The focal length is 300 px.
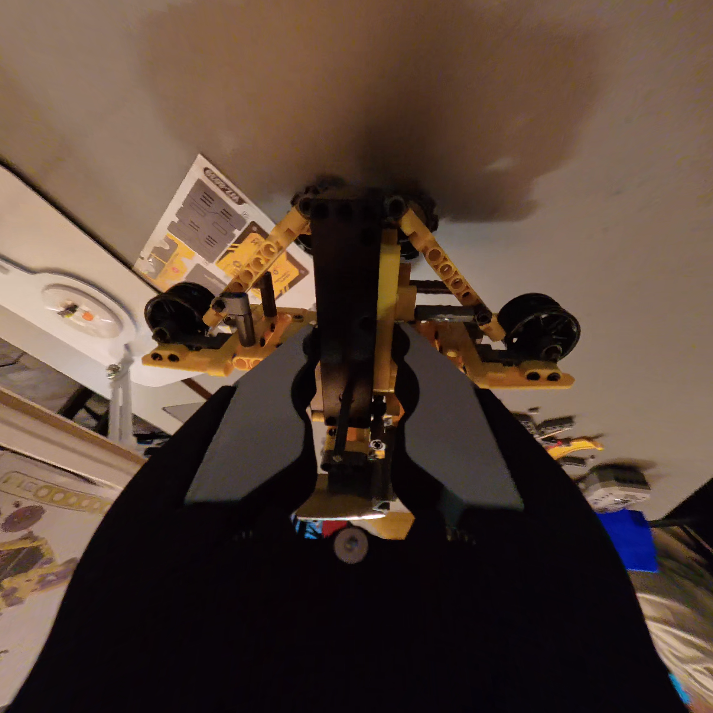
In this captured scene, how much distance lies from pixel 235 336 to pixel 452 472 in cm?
12.0

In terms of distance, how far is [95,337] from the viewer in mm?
296

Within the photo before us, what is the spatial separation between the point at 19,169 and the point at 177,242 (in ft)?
0.312

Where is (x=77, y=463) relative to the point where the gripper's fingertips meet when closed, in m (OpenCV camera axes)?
(-0.165, 0.077, 0.024)

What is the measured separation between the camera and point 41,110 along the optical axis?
163mm

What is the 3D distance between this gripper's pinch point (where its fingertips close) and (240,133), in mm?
123

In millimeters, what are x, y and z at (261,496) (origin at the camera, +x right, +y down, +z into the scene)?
(-20, 30, 64)

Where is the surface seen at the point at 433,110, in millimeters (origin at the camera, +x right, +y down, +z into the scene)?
(37, -118, 144)

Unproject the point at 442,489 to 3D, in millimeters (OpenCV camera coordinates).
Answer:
(19, 29, 65)

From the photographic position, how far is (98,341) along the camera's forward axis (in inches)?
12.25

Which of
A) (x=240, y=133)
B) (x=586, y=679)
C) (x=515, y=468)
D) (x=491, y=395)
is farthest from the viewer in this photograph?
(x=240, y=133)

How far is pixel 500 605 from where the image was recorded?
0.045m

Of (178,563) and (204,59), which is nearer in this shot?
(178,563)

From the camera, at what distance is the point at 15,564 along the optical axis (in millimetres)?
171

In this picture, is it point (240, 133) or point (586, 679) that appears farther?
point (240, 133)

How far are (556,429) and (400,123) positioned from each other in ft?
1.111

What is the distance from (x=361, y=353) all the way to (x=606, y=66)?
0.521 feet

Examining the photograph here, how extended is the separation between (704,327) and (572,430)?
16.8cm

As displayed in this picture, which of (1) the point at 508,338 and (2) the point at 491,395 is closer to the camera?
(2) the point at 491,395

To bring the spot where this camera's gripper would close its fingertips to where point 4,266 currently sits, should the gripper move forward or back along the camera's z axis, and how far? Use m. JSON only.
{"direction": "forward", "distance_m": 0.090}

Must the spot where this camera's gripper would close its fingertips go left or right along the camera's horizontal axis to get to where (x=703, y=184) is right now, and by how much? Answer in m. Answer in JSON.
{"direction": "right", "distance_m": 0.177}

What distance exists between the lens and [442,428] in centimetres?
8.0

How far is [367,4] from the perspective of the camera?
0.121 meters

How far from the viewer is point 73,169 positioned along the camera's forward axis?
18.6 centimetres

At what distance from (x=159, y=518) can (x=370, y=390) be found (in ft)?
0.298

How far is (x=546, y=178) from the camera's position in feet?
0.523

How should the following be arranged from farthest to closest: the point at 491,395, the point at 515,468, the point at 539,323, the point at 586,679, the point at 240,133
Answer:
1. the point at 240,133
2. the point at 539,323
3. the point at 491,395
4. the point at 515,468
5. the point at 586,679
